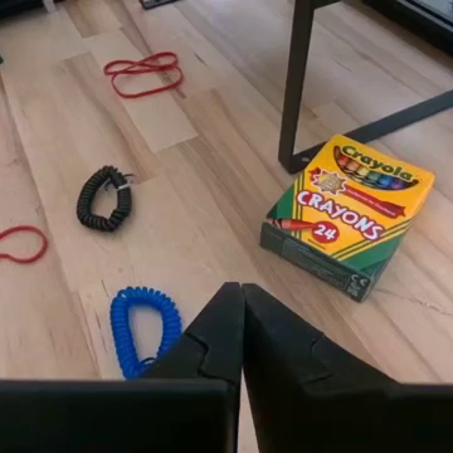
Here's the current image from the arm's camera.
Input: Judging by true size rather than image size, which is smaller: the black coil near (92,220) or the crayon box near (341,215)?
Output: the black coil
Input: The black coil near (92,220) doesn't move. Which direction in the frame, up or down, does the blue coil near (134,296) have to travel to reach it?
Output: up
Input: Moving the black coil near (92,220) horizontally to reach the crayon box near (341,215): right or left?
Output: right
